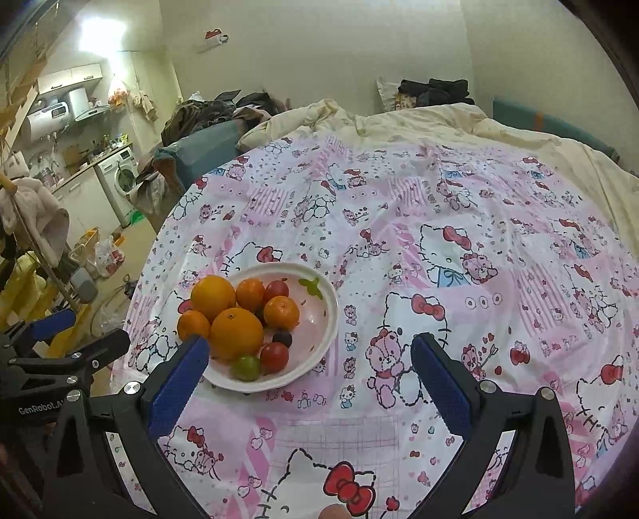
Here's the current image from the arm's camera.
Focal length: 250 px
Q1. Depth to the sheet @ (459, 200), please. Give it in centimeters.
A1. Estimated at 38.8 centimeters.

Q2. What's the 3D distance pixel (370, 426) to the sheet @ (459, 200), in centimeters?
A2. approx 40.5 centimeters

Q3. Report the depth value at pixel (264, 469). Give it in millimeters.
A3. It's about 167 millimeters away.

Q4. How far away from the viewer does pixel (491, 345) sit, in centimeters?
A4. About 21.1 centimeters.

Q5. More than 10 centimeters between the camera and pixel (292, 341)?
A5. yes

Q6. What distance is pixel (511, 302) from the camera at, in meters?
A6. Its depth is about 0.230 meters.

